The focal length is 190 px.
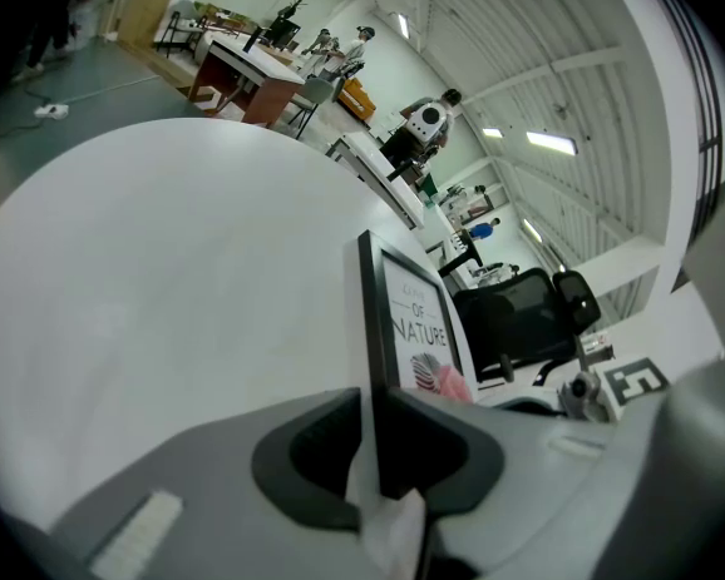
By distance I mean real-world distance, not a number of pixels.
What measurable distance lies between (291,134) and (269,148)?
263.0cm

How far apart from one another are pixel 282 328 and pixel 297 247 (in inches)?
2.19

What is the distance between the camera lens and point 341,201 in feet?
0.601

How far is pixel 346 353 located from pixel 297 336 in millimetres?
34

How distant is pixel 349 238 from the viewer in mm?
166

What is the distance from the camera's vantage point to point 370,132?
4.735 meters

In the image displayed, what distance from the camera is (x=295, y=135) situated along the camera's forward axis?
1942 mm

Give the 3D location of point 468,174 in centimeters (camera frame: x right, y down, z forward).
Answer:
(328.2, -366.7, 495.9)

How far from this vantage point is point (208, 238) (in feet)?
0.267

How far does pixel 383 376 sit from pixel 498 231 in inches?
255.89

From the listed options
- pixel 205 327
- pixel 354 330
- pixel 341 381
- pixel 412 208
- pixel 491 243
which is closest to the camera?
pixel 205 327

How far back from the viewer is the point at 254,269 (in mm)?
94

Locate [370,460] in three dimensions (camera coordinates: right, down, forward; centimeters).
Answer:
(0.4, 10.7, 9.4)

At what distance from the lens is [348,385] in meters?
0.104

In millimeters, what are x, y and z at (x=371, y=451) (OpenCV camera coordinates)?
(5, 106, 100)

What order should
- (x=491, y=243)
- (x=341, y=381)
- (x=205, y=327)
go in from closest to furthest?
(x=205, y=327) < (x=341, y=381) < (x=491, y=243)

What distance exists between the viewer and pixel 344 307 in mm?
129

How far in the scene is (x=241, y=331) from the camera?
0.257 ft

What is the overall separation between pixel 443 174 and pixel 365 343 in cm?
680.6

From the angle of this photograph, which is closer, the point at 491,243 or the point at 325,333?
the point at 325,333

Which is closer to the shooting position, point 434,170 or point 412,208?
point 412,208

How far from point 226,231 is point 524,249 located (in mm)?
6528

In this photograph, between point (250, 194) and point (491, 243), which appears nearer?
point (250, 194)
